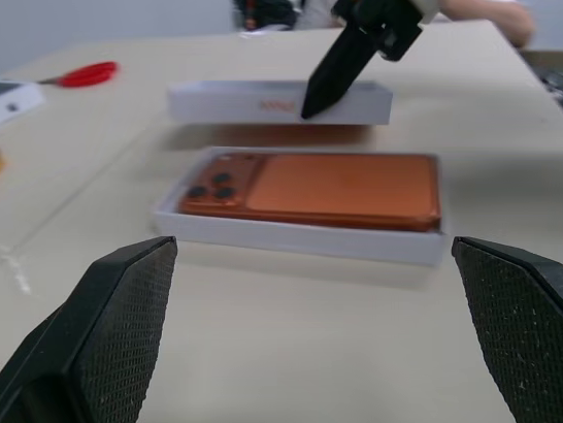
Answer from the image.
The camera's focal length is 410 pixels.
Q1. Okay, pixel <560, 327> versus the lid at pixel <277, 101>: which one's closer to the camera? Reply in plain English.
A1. Of the two, pixel <560, 327> and the lid at pixel <277, 101>, the one nearest the camera is pixel <560, 327>.

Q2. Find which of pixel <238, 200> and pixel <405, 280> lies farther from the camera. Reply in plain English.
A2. Comparing pixel <238, 200> with pixel <405, 280>, the object at greater depth is pixel <238, 200>.

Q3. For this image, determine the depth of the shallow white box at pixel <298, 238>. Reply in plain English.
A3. Seen from the camera, the shallow white box at pixel <298, 238> lies at a depth of 229 millimetres.

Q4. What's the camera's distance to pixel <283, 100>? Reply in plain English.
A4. The range from the camera to pixel <283, 100> is 320 millimetres.

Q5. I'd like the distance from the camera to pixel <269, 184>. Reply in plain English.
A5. The distance between the lens and pixel <269, 184> is 255 millimetres.

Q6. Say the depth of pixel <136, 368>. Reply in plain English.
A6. The picture puts pixel <136, 368> at a depth of 75 millimetres.

